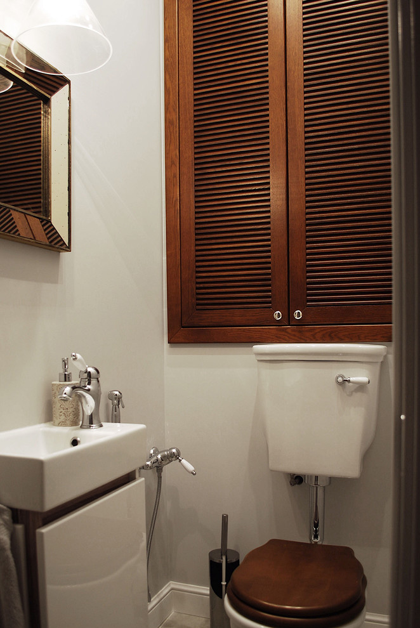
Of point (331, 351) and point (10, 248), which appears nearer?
point (10, 248)

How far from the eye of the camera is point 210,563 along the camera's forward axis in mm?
1714

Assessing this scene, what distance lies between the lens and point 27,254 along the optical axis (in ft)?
4.19

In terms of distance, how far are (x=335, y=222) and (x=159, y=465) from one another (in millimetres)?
1043

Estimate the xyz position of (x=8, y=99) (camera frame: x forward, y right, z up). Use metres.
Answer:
(1.21, -0.49, 0.52)

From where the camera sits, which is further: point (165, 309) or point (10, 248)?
point (165, 309)

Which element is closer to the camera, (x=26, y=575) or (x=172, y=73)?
(x=26, y=575)

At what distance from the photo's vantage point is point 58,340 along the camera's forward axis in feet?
4.55

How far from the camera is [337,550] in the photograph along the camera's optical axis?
1.41 metres

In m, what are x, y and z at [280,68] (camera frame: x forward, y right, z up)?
(1.85, 0.26, 0.91)

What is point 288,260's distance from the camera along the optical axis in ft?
5.99

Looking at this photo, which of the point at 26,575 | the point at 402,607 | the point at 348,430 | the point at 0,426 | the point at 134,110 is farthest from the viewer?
the point at 134,110

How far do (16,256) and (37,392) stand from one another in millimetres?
350

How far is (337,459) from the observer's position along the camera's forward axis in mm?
1539

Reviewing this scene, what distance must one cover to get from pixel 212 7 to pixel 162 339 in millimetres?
1316

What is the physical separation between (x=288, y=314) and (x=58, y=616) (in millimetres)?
1194

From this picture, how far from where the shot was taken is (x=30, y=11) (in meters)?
1.14

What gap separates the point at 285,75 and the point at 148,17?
592mm

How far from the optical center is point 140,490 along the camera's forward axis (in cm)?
125

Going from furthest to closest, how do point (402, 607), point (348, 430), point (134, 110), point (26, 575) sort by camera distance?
point (134, 110), point (348, 430), point (26, 575), point (402, 607)

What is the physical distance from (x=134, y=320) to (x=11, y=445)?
2.39 feet

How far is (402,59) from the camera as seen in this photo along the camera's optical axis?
13.2 inches

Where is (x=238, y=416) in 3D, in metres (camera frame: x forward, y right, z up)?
(1.88, 0.11, -0.39)
